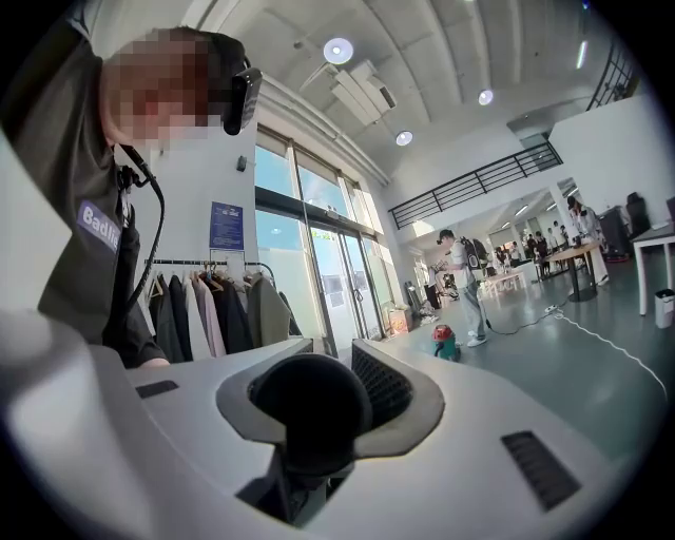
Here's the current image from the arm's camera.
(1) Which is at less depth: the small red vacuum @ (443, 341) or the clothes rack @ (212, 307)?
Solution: the clothes rack
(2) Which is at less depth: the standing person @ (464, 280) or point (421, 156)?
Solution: the standing person @ (464, 280)
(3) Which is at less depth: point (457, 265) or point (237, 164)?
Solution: point (237, 164)
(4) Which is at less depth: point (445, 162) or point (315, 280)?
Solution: point (315, 280)
